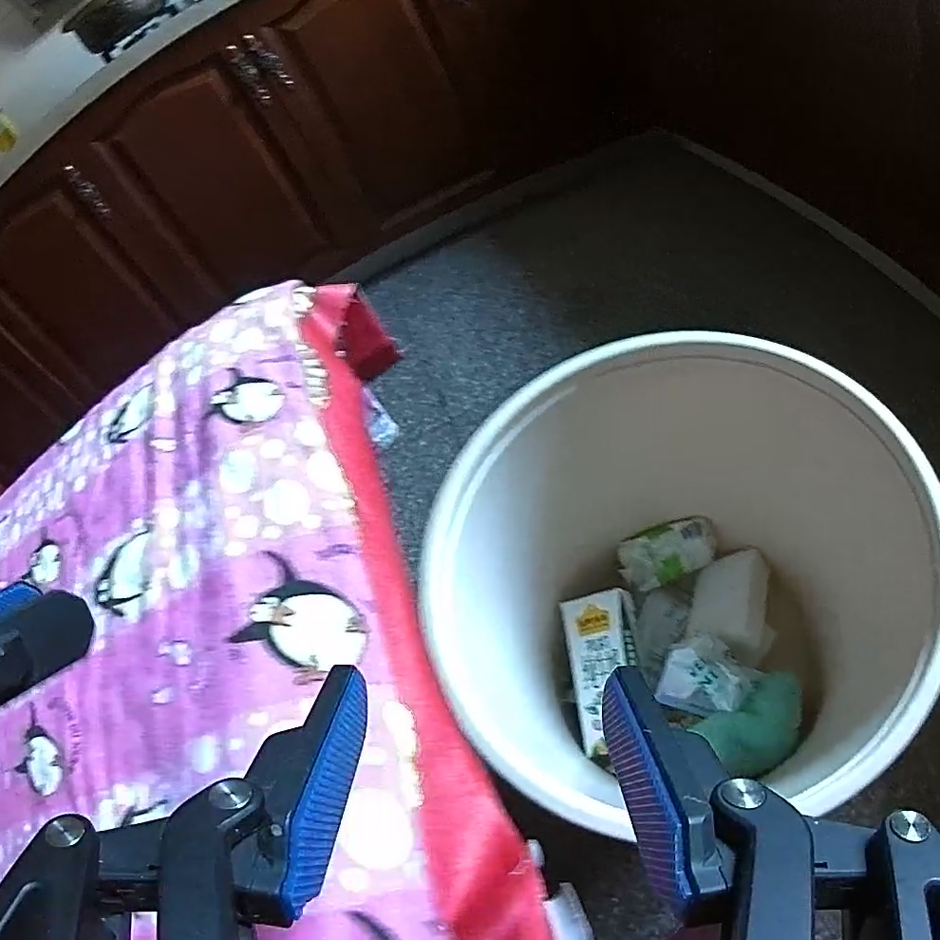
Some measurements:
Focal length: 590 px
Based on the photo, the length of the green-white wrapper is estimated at 87 millimetres.
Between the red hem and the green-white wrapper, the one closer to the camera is the red hem.
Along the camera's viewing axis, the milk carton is 430 millimetres out.
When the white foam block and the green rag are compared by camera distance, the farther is the white foam block.
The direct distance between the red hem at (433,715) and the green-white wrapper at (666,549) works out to 321 millimetres.
